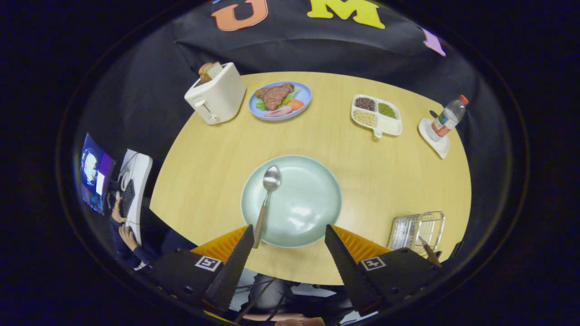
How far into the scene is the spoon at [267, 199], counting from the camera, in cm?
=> 28.4 centimetres
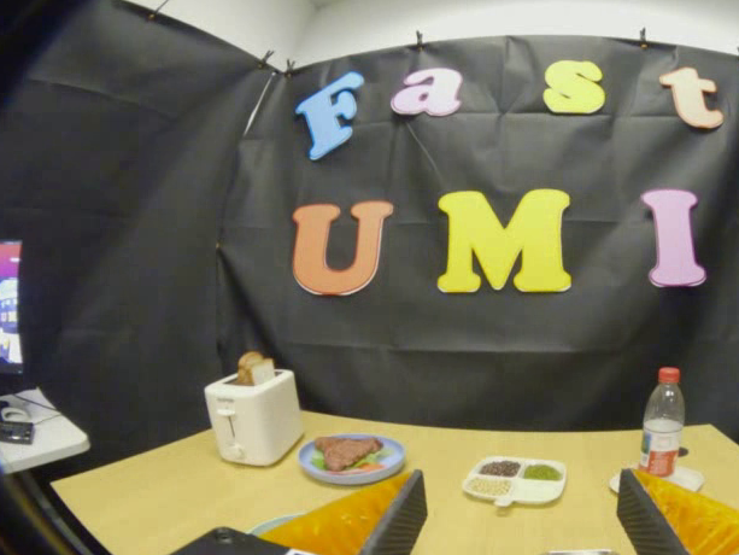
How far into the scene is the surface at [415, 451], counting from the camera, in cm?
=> 70.4 centimetres
